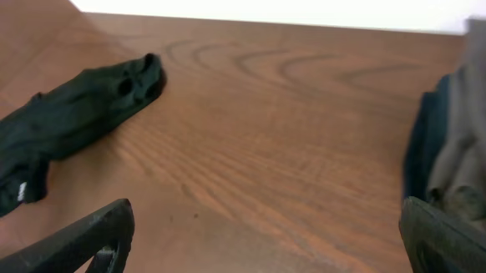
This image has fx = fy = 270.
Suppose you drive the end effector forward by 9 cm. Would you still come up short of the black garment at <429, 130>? Yep
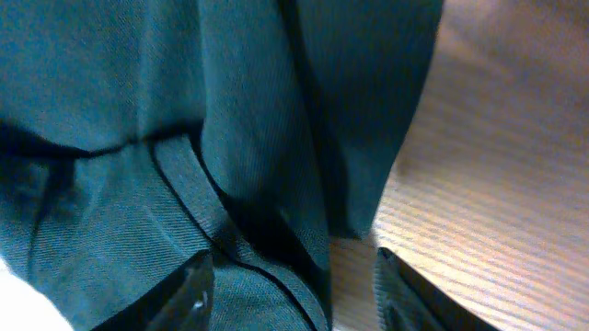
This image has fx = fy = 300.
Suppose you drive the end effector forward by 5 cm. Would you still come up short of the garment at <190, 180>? Nope
